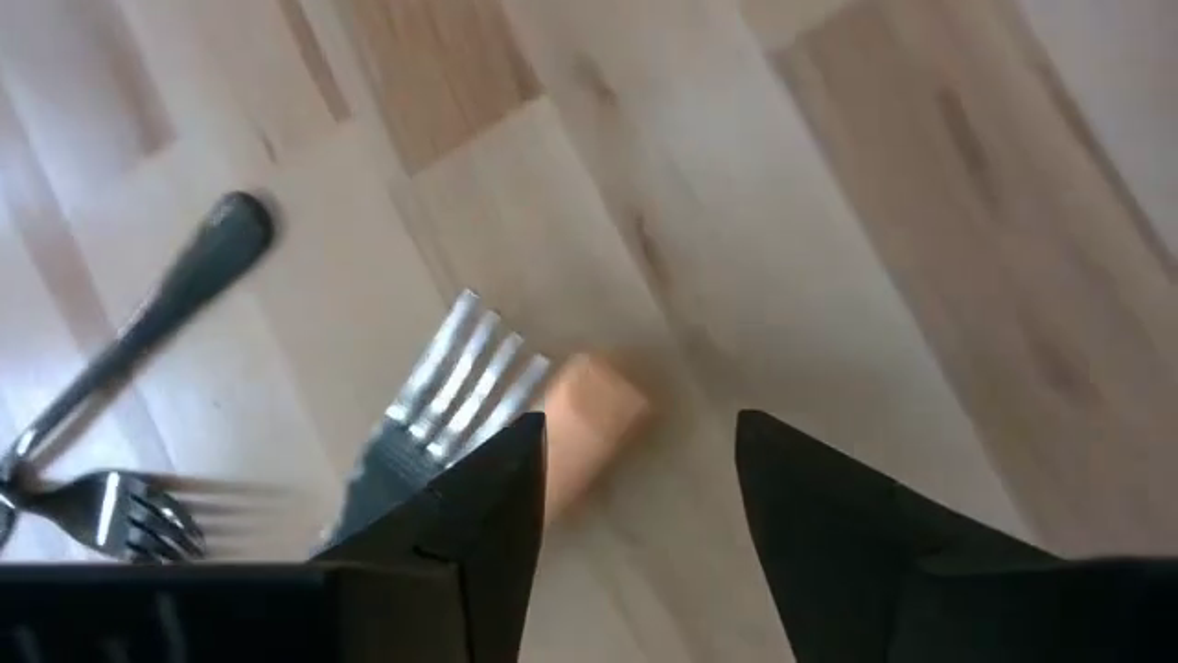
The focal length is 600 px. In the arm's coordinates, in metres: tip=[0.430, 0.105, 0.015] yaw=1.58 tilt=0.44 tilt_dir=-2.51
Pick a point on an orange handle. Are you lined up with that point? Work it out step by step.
Orange handle: pixel (593, 409)
Going straight down, the gripper lands at: (665, 424)
Error right in the image ≈ -0.013 m
Error up in the image ≈ 0.004 m
Image right, in the arm's axes = (cos(yaw), sin(yaw)) = (cos(1.58), sin(1.58)) = (-0.009, 1.000)
Image up, in the arm's axes = (-sin(yaw), cos(yaw)) = (-1.000, -0.009)
Move = error right × image right + error up × image up = -0.013 × (-0.009, 1.000) + 0.004 × (-1.000, -0.009) = (-0.004, -0.013) m
New position = tip + move = (0.430, 0.105) + (-0.004, -0.013) = (0.426, 0.092) m
Length of the move = √((-0.004)² + (-0.013)²) = 0.014 m
Lined up (within 0.02 m)? 0.014 < 0.02, so yes
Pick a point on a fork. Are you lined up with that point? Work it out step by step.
Fork: pixel (442, 398)
Going straight down, the gripper lands at: (665, 424)
Error right in the image ≈ -0.053 m
Error up in the image ≈ 0.004 m
Image right, in the arm's axes = (cos(yaw), sin(yaw)) = (cos(1.58), sin(1.58)) = (-0.009, 1.000)
Image up, in the arm's axes = (-sin(yaw), cos(yaw)) = (-1.000, -0.009)
Move = error right × image right + error up × image up = -0.053 × (-0.009, 1.000) + 0.004 × (-1.000, -0.009) = (-0.004, -0.053) m
New position = tip + move = (0.430, 0.105) + (-0.004, -0.053) = (0.426, 0.052) m
Length of the move = √((-0.004)² + (-0.053)²) = 0.053 m
Lined up (within 0.02 m)? 0.053 ≥ 0.02, so no
